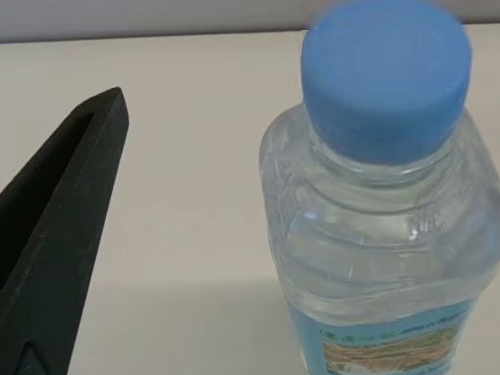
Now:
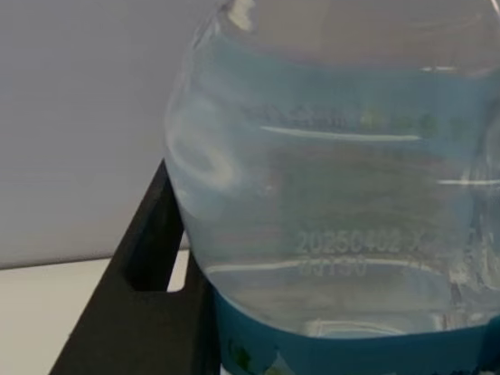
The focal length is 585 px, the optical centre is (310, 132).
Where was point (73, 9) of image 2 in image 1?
out of view
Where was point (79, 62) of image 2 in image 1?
out of view
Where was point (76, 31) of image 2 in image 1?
out of view
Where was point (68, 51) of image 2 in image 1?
out of view
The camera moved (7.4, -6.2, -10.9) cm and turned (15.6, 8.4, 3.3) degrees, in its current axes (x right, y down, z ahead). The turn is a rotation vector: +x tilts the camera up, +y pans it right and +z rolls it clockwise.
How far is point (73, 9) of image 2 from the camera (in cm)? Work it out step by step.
Match in image 1: out of view, so can't triangulate
Estimated depth: about 34.2 cm
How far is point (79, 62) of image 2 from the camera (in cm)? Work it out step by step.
Match in image 1: out of view, so can't triangulate
Estimated depth: about 36.2 cm
